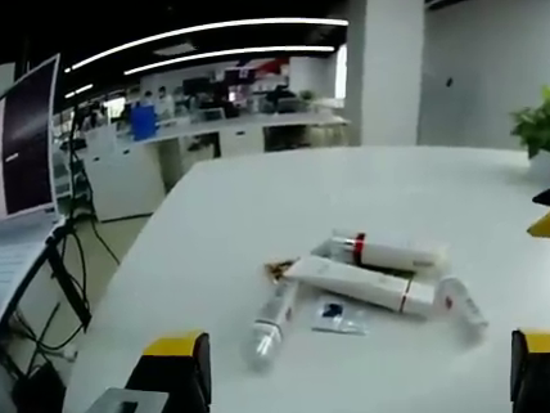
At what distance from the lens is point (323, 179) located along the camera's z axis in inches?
30.04

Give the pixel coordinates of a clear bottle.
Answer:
(265, 324)

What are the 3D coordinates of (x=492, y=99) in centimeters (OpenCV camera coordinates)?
(214.2, -118.0, 197.9)

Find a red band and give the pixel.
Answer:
[360,247]

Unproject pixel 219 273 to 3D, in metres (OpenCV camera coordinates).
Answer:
(-0.089, 0.099, 0.405)

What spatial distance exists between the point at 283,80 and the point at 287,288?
5.571m

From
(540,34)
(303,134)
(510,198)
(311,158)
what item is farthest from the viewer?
(303,134)

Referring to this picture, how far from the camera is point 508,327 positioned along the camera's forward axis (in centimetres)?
20.8

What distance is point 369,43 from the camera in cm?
228.7

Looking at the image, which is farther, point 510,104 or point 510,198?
point 510,104

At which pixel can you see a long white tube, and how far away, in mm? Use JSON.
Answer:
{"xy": [359, 284], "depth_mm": 302}

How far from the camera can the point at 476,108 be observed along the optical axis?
223.9 centimetres

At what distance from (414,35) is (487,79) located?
3.042 ft

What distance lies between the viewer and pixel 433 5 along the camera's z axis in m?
2.513

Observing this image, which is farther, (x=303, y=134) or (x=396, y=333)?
(x=303, y=134)

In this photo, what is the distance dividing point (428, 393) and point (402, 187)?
22.83 inches

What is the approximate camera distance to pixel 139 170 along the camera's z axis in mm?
2446

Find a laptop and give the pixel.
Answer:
(5, 179)

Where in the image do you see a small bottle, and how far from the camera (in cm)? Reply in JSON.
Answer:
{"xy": [458, 304], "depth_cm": 23.8}

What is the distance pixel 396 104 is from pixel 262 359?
294.2 centimetres

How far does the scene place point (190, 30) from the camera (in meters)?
4.072

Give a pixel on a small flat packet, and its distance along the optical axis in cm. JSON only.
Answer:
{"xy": [334, 315], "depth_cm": 29.5}

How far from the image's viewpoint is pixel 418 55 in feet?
7.592
